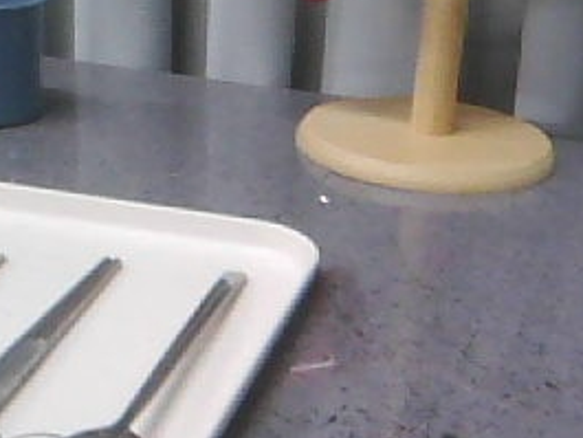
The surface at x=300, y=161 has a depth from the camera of 59 centimeters.
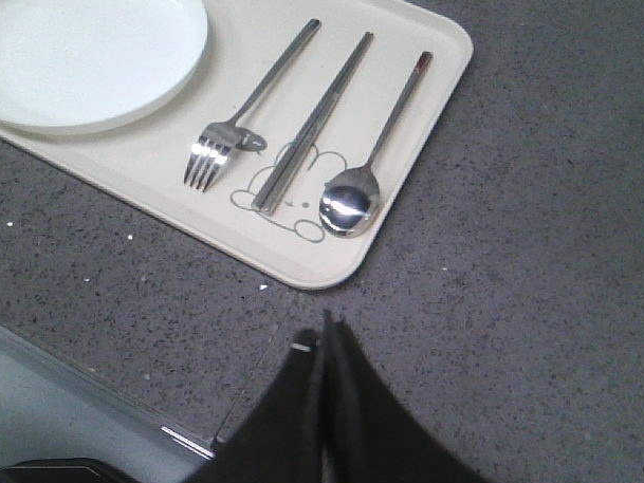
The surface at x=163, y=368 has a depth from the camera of 28 centimeters.
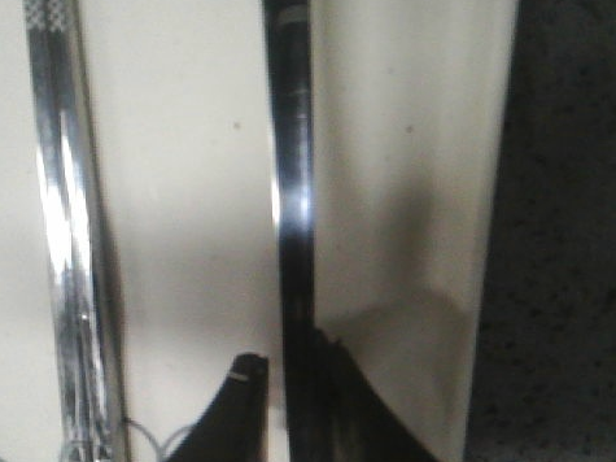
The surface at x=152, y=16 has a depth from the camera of 12 centimeters.
